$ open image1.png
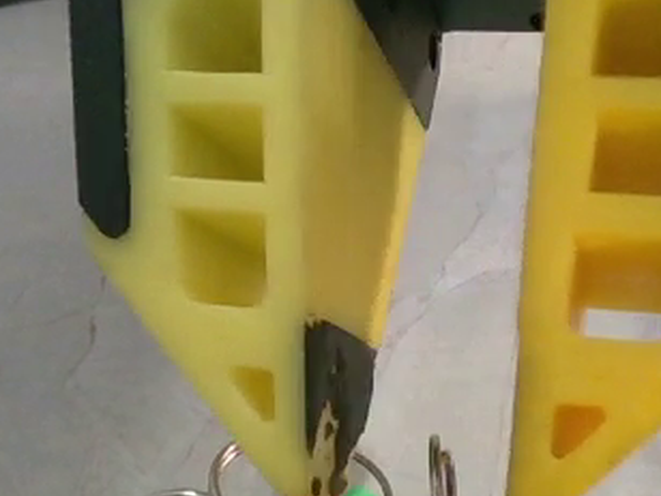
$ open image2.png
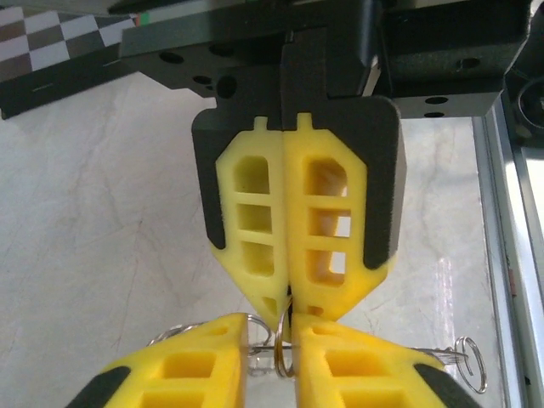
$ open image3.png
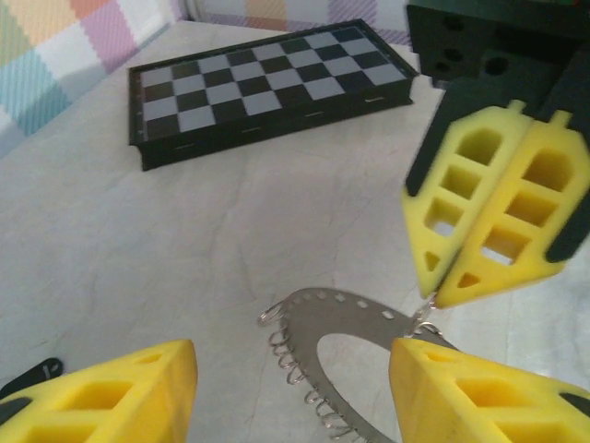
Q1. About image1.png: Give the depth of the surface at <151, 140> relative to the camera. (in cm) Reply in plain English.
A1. The picture puts the surface at <151, 140> at a depth of 9.0 centimeters.

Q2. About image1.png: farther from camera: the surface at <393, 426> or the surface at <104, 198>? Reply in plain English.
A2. When the surface at <393, 426> and the surface at <104, 198> are compared by camera distance, the farther is the surface at <393, 426>.

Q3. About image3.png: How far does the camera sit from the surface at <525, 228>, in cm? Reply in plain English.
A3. The camera depth at the surface at <525, 228> is 10.0 centimeters.

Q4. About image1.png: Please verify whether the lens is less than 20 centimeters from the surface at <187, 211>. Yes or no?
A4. Yes

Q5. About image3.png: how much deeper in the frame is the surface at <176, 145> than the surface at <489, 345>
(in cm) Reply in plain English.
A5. Depth-wise, the surface at <176, 145> exceeds the surface at <489, 345> by 14.3 centimeters.

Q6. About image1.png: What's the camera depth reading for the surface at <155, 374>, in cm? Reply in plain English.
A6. The distance from the camera to the surface at <155, 374> is 28.7 centimeters.

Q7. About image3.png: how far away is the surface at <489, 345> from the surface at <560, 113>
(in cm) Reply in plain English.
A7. The segment joining the surface at <560, 113> and the surface at <489, 345> has a length of 23.5 centimeters.

